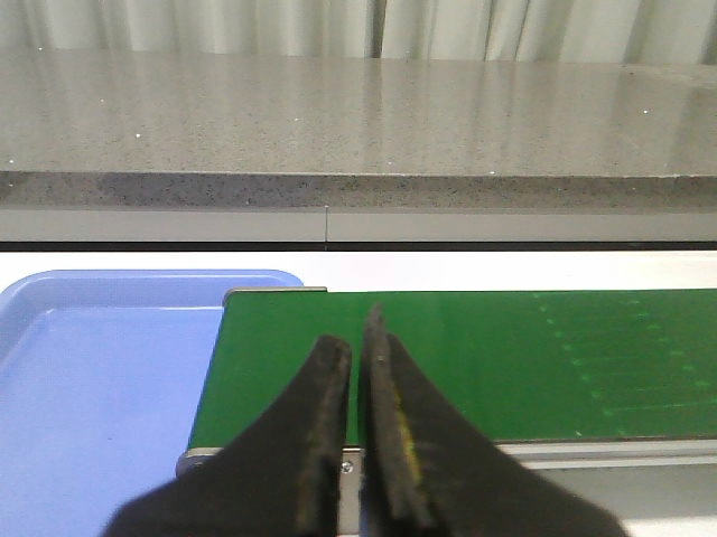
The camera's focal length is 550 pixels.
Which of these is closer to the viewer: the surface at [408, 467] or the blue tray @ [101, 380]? The surface at [408, 467] is closer to the camera.
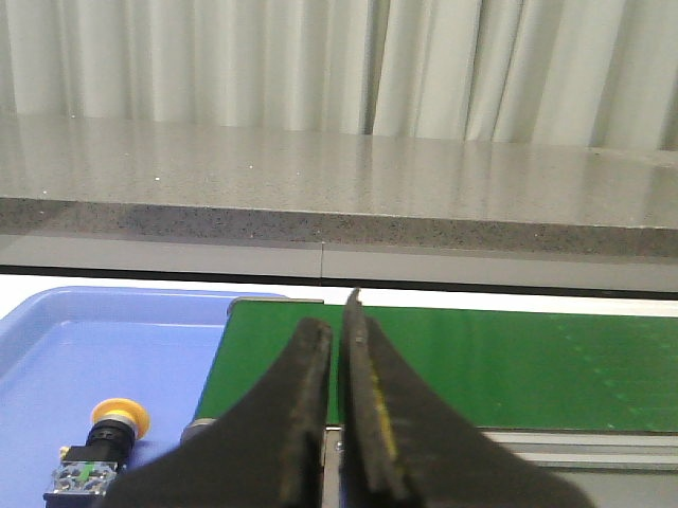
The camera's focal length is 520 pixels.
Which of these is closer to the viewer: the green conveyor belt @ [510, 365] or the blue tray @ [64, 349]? The green conveyor belt is closer to the camera.
